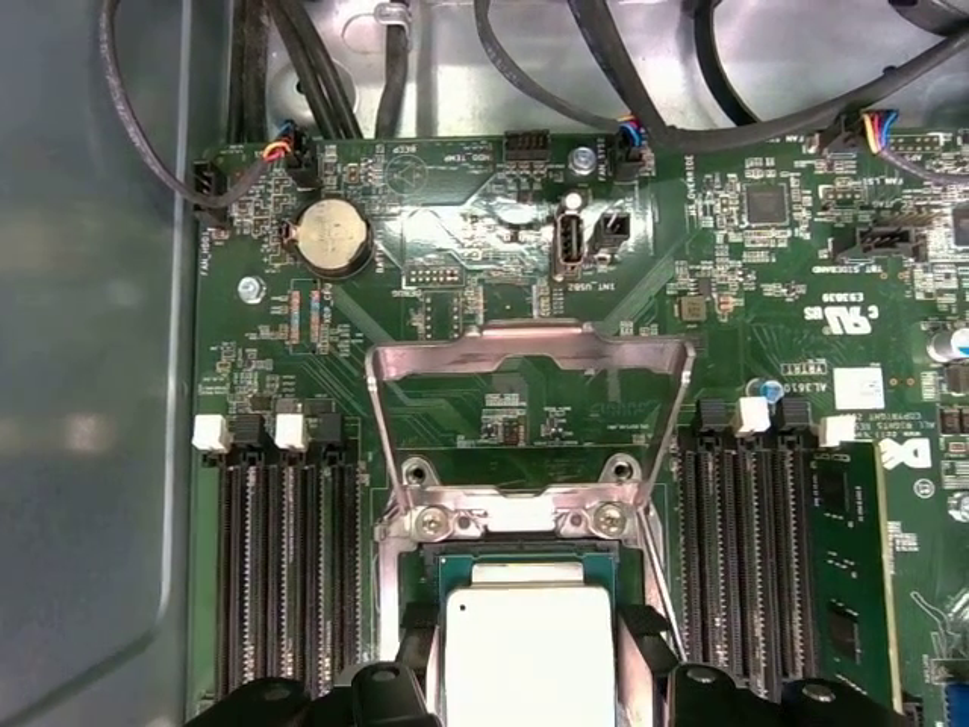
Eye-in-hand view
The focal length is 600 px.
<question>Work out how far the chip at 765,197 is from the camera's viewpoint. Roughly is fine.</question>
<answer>From the look of it, the chip at 765,197 is 169 millimeters from the camera.</answer>
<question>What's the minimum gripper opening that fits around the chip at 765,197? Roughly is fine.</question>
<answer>To grasp the chip at 765,197, the gripper must open about 11 millimeters.</answer>
